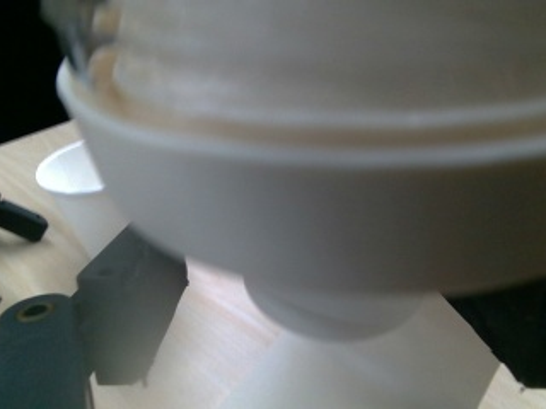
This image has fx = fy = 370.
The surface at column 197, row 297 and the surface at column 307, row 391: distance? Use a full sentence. In the real scene, the surface at column 197, row 297 and the surface at column 307, row 391 are separated by 4.1 inches, point to point.
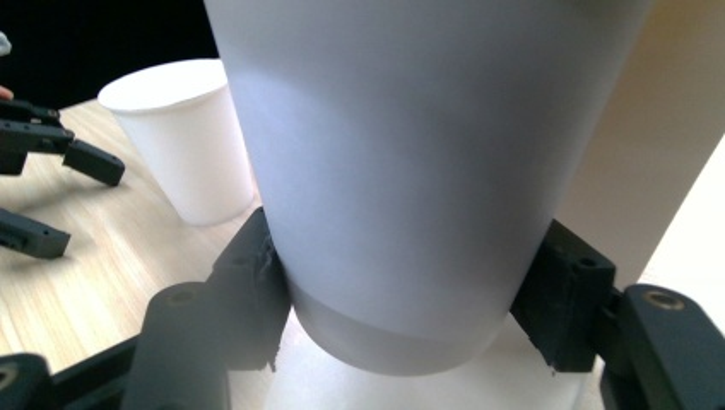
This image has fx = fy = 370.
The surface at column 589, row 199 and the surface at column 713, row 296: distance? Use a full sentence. In the real scene, the surface at column 589, row 199 and the surface at column 713, row 296 are separated by 5.0 inches, point to point.
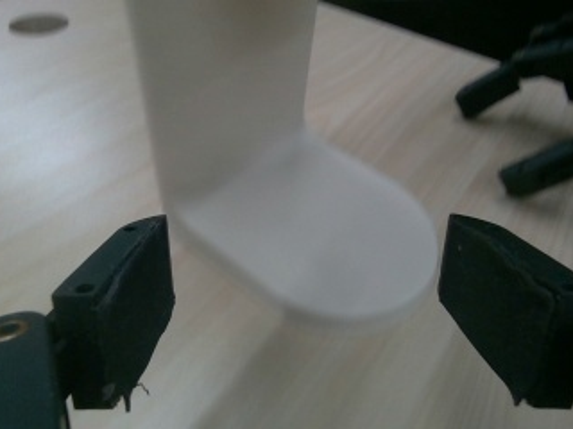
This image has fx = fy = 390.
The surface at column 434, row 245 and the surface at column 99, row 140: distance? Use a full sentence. In the real scene, the surface at column 434, row 245 and the surface at column 99, row 140 are separated by 8.3 inches, point to point.
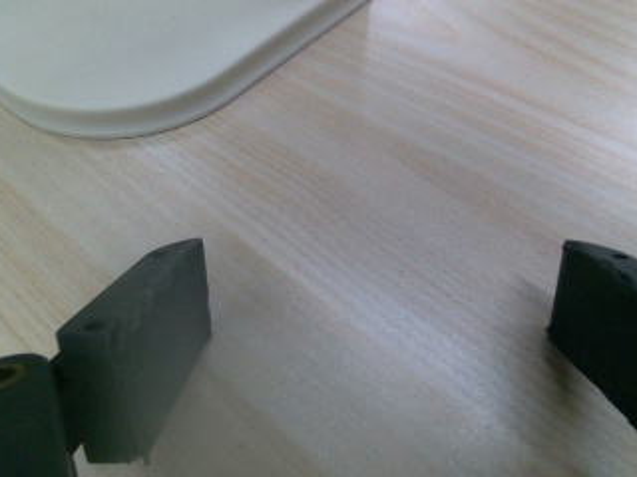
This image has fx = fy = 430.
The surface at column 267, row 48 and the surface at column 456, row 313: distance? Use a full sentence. In the real scene, the surface at column 267, row 48 and the surface at column 456, row 313 are separated by 4.3 inches, point to point.
